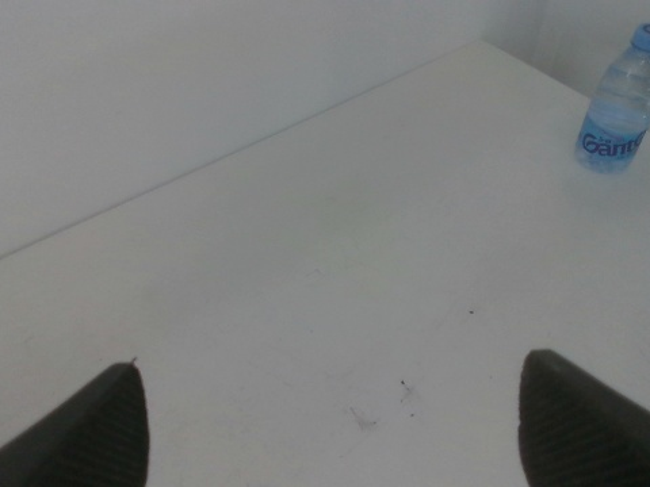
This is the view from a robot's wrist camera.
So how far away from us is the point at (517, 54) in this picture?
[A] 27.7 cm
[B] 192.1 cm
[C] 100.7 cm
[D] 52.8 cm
[C]
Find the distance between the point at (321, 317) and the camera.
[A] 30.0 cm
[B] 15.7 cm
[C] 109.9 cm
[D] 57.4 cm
[D]
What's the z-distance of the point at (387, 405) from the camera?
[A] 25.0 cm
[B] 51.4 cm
[B]
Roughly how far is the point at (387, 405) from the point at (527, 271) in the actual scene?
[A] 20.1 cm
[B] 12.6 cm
[A]
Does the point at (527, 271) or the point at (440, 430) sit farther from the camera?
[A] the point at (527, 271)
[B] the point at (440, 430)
[A]
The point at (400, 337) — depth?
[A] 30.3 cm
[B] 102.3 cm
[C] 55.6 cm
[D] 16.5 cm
[C]
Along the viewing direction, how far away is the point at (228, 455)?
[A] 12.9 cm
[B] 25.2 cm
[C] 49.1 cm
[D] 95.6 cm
[C]
